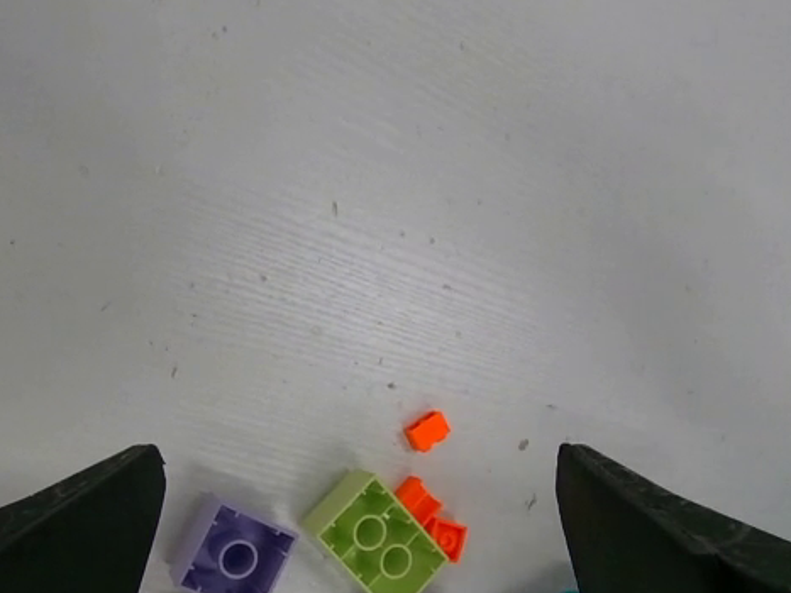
Input: The lime green brick seen at (363, 526) remains still. In the picture, must the orange stud seen at (431, 427) travel down or up to get to it?
Output: Down.
Input: Gripper needs to line up with the orange stud seen at (431, 427). Right or left?
Output: Right.
